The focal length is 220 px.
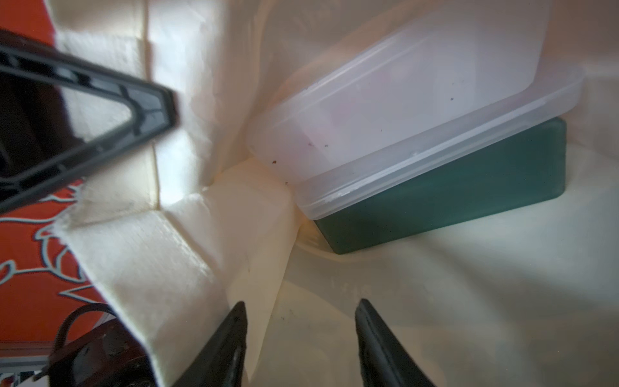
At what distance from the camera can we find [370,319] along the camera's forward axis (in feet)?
0.272

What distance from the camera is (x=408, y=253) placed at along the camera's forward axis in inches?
8.05

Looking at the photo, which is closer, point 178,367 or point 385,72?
point 178,367

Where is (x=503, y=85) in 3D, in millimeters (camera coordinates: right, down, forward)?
(128, -61, 137)

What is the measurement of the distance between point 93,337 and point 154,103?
0.243 m

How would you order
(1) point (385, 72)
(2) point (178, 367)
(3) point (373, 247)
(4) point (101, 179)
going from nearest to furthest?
(2) point (178, 367) < (4) point (101, 179) < (1) point (385, 72) < (3) point (373, 247)

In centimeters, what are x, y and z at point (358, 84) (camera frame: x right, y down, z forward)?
(3.9, -6.8, 15.1)

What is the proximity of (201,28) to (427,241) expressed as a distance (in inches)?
8.84

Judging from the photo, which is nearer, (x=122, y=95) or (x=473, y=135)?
(x=122, y=95)

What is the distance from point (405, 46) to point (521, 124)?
0.317 feet

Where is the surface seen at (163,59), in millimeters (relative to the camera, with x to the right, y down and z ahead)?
(-58, -50, 90)

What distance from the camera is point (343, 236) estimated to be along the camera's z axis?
217 mm

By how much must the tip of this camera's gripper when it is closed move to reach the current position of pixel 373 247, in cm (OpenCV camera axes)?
(7.2, 0.5, 12.7)

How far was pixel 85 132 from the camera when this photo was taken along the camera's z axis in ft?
0.310

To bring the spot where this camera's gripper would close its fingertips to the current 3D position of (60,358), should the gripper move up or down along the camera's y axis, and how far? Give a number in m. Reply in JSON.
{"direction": "down", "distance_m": 0.089}

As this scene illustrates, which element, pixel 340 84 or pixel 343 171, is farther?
pixel 343 171

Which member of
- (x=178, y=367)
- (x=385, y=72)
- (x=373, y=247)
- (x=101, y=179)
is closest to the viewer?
(x=178, y=367)

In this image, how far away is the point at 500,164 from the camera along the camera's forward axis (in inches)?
6.51

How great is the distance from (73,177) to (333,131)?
150mm

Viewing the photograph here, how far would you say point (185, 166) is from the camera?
0.106m

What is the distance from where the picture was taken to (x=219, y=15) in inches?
3.56

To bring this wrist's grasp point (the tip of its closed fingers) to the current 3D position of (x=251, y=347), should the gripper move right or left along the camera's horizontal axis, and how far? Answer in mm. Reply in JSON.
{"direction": "left", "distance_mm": 26}

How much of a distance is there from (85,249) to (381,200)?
18.6 centimetres

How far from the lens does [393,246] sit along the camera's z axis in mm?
215

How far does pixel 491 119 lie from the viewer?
0.489 feet

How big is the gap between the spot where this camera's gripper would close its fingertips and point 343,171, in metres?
0.116

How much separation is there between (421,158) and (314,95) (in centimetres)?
9.2
